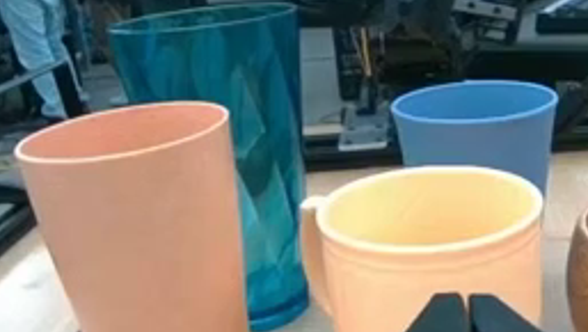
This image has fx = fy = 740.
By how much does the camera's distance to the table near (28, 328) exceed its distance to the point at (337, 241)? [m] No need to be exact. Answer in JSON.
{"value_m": 0.27}
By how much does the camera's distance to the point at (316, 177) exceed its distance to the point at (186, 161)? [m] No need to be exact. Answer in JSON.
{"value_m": 0.50}
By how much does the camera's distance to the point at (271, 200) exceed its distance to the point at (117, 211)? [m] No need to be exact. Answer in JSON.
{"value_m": 0.11}
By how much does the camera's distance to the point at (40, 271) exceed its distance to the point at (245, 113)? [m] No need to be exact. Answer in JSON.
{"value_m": 0.27}
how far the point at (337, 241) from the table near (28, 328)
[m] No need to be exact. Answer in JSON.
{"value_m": 0.35}
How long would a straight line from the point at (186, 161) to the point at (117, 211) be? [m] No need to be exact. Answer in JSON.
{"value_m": 0.03}
